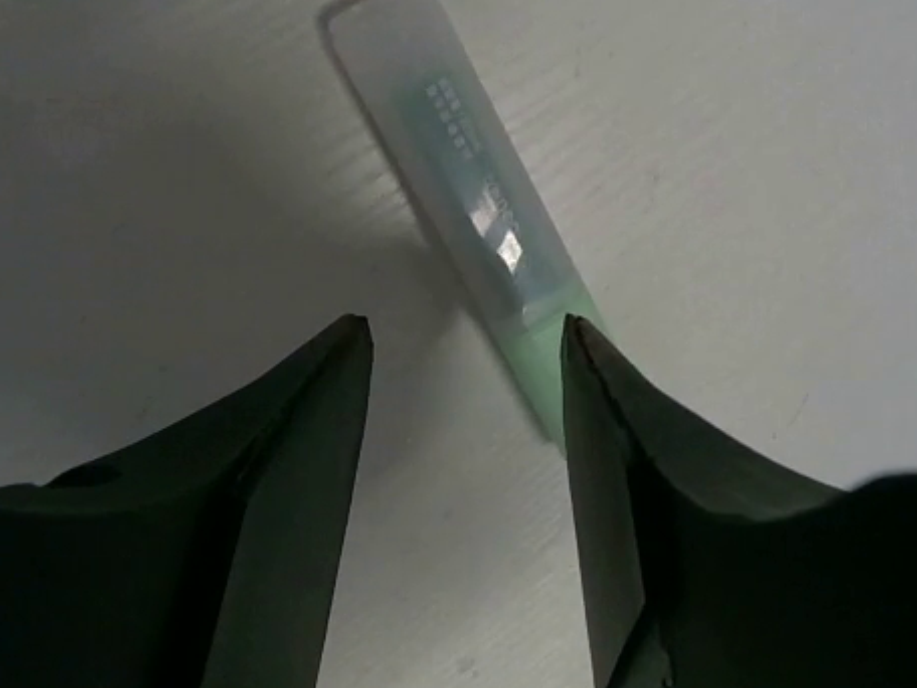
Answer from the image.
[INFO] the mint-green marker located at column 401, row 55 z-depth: 16.9 cm.
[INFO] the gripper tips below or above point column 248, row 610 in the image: Above.
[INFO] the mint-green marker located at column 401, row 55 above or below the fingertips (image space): Above.
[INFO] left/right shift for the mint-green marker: Left: 1.5 cm.
